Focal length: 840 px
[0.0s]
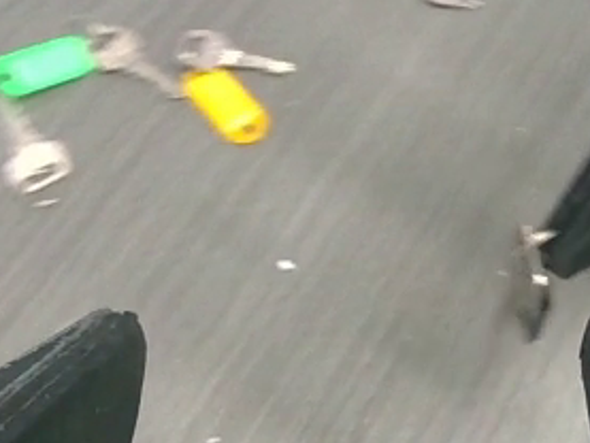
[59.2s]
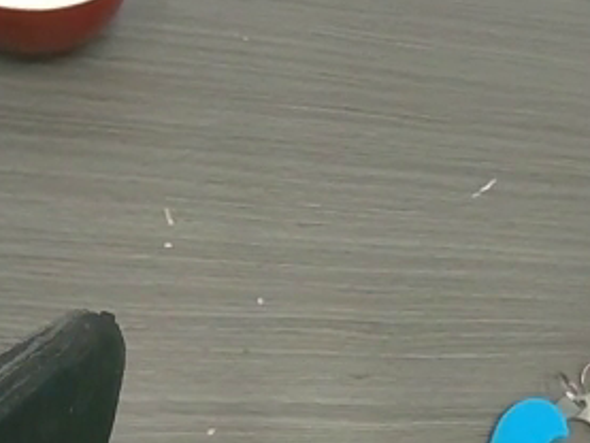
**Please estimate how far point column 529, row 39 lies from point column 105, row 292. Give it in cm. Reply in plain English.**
I'd say 34.6cm.

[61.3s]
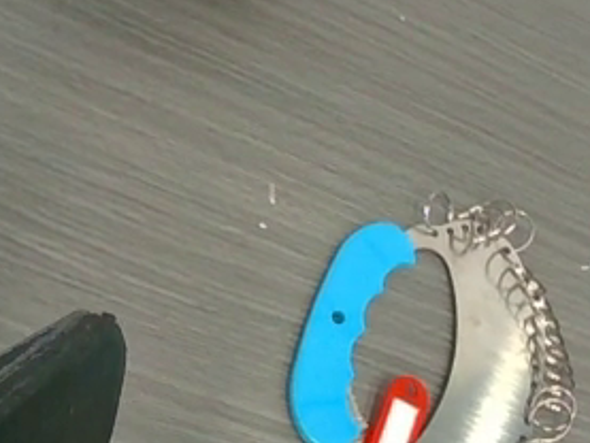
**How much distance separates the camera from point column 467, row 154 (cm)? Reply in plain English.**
Approximately 44.6cm.

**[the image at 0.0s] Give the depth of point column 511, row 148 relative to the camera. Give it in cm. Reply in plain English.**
It's about 39.5cm away.

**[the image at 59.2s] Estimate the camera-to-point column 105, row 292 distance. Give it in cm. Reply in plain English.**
Estimated at 41.2cm.

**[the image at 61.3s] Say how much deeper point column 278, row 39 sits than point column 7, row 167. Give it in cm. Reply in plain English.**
7.3cm more distance.

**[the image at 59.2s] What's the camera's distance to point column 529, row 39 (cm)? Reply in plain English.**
Its depth is about 57.9cm.

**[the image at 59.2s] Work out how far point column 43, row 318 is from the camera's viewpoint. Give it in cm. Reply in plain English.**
Approximately 40.0cm.

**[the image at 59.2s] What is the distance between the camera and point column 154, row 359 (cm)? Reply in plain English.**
Estimated at 39.8cm.

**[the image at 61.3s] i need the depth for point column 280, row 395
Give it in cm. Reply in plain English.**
About 36.1cm from the camera.

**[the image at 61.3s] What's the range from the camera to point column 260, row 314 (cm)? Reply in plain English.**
37.2cm, roughly.

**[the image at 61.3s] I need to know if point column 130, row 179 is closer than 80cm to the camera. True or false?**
true

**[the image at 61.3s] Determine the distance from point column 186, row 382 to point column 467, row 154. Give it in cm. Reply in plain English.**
Somewhere around 19.6cm.

